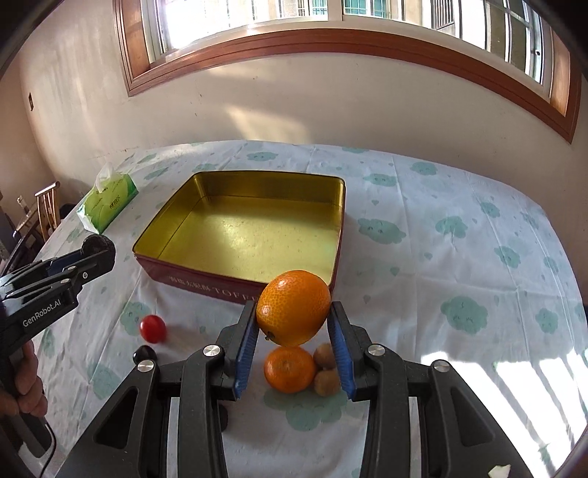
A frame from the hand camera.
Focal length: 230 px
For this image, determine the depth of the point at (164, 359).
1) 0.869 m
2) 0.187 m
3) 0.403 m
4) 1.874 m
2)
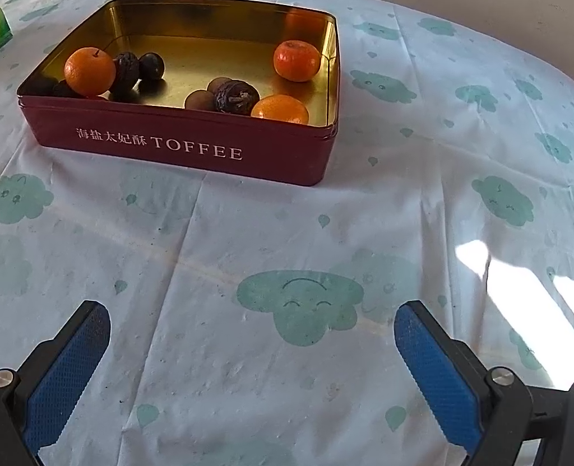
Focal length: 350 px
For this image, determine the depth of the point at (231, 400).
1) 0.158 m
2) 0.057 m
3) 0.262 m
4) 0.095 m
1)
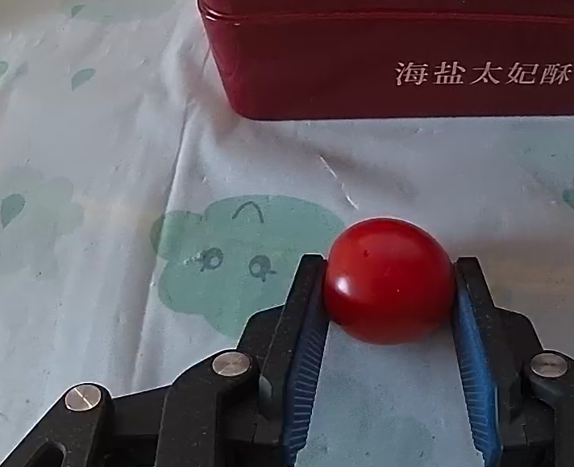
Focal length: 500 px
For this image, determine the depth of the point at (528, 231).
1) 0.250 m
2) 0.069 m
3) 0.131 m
3)
